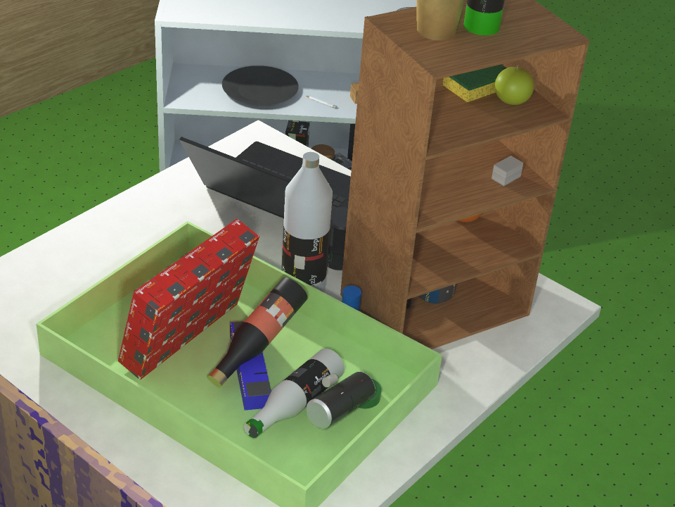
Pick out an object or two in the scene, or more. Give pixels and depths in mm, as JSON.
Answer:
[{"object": "cap", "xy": [330, 380], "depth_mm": 2087}, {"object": "bottle", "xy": [296, 391], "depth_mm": 2053}]

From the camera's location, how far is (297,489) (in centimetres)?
189.0

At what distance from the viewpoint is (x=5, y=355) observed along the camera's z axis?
217.3cm

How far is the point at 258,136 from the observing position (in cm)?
278.7

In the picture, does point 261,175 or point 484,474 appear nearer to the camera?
point 261,175

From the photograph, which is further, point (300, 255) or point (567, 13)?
point (567, 13)

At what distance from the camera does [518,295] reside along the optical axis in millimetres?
2357

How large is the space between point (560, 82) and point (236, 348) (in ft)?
2.378

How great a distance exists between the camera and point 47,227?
4.005 metres

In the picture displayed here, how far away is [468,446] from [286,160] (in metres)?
1.105

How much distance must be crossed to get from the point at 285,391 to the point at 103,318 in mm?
427

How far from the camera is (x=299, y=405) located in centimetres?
205.3

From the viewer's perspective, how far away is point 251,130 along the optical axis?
9.205 feet

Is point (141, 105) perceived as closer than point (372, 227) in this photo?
No

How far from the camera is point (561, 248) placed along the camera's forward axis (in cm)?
409.9

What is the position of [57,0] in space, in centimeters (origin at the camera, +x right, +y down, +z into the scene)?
(-102.9, -92.9, 442.9)

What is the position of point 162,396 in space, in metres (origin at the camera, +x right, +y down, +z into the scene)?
(-0.307, 0.250, 2.115)

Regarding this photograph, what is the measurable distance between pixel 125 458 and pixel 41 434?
1.556 ft
